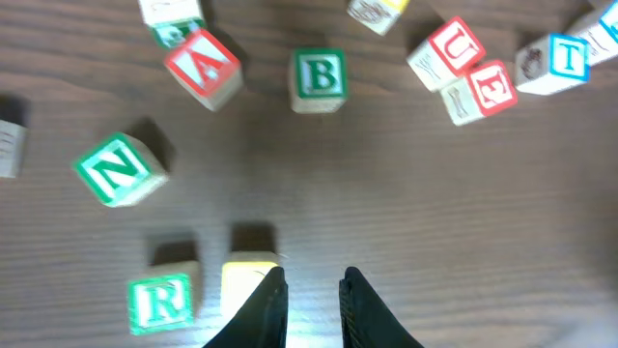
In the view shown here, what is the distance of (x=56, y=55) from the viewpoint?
18.8 cm

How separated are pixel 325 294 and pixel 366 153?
98 millimetres

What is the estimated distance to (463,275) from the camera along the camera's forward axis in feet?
0.736

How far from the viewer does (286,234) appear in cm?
20.5

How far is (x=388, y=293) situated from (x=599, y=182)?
19.6cm

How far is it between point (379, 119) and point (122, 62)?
0.561ft

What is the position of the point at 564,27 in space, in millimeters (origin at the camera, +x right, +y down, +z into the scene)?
(205, -119, 252)

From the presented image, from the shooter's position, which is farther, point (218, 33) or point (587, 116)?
point (587, 116)

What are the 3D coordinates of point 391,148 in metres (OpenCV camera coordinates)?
(0.056, -0.018, 0.221)

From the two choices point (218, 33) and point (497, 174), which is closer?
point (218, 33)

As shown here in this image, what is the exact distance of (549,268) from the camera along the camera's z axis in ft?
0.777

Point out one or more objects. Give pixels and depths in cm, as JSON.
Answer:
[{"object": "red-lettered cube", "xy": [202, 63], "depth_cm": 17.2}, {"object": "yellow-faced cube", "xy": [245, 278], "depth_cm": 16.9}]

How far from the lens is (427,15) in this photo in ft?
0.759

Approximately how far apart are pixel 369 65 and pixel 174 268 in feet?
0.597

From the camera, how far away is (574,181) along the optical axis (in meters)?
0.245

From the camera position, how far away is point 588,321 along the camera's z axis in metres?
0.239

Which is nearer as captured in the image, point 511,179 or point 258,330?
point 258,330

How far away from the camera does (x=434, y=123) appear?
0.227 metres
